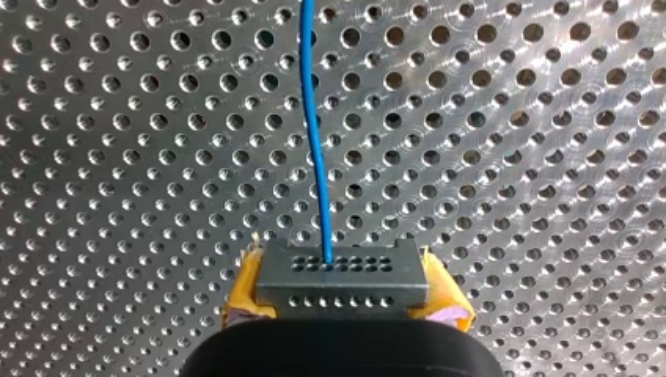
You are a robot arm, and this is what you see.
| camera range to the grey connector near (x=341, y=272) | 110mm. |
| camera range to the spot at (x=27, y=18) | 224mm. |
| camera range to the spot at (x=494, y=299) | 286mm. |
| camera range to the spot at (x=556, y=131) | 230mm. |
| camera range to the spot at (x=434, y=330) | 81mm. |
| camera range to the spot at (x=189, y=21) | 219mm. |
